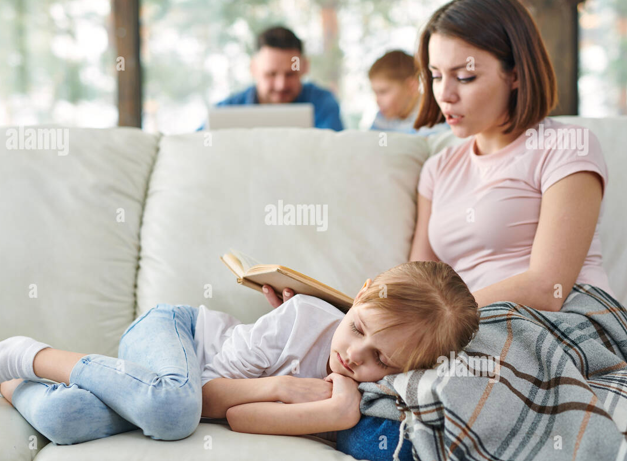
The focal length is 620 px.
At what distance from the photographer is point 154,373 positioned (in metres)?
1.09

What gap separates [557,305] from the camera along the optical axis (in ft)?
4.26

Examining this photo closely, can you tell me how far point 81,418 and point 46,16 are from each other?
347cm

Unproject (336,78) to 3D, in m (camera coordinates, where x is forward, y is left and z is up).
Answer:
(3.86, -0.14, 0.93)

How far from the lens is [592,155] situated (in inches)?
53.9

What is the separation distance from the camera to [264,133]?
1.73 m

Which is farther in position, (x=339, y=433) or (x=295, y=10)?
(x=295, y=10)

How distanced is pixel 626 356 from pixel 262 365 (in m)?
0.71

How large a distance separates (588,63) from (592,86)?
0.13m

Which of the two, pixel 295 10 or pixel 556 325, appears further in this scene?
pixel 295 10

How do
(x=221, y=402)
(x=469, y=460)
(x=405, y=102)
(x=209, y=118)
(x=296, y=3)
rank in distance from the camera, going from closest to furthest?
(x=469, y=460)
(x=221, y=402)
(x=209, y=118)
(x=405, y=102)
(x=296, y=3)

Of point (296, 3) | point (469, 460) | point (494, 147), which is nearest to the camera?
point (469, 460)

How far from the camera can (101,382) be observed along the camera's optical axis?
3.54 feet

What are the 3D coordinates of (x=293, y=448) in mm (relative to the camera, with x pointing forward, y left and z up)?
(1025, 34, -361)

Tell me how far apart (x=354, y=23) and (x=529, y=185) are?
8.84ft

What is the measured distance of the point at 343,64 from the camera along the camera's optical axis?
3.86 m

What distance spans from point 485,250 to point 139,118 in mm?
2880

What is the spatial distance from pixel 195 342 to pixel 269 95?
76.1 inches

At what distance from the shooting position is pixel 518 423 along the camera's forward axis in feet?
3.30

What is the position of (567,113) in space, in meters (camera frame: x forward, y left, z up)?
(3.27, -1.31, 0.60)

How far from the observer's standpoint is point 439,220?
5.01ft

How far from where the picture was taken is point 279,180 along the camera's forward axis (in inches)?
63.9
